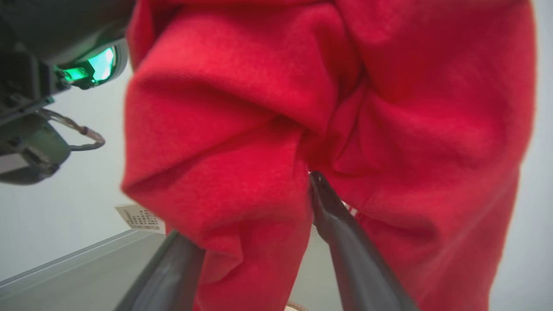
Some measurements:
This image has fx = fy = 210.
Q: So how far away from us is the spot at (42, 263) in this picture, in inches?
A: 22.6in
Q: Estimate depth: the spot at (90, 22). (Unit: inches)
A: 3.3in
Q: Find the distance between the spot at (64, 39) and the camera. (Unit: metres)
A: 0.081m
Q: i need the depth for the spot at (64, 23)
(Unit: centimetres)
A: 7.7cm
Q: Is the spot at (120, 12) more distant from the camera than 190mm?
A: No
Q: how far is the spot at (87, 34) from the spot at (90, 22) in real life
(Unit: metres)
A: 0.006m
